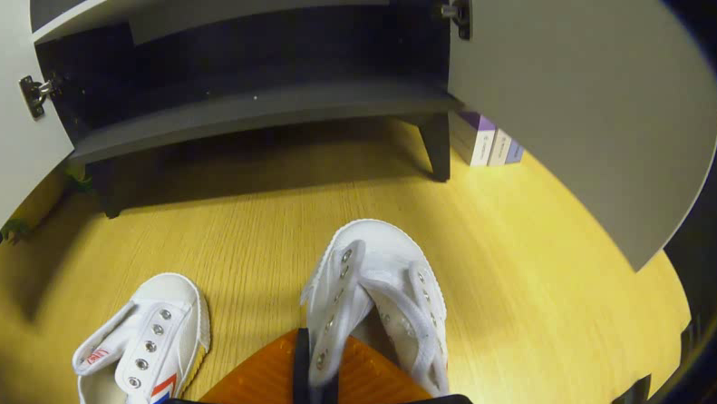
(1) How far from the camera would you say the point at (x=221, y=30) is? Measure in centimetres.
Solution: approx. 41.9 cm
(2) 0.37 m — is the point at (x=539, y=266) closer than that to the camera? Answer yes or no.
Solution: yes
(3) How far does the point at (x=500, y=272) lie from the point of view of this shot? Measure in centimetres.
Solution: approx. 26.7 cm
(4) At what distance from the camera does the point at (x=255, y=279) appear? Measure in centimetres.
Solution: approx. 26.2 cm
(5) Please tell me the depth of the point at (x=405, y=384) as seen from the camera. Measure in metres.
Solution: approx. 0.088 m
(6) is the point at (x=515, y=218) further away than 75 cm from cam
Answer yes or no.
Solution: no
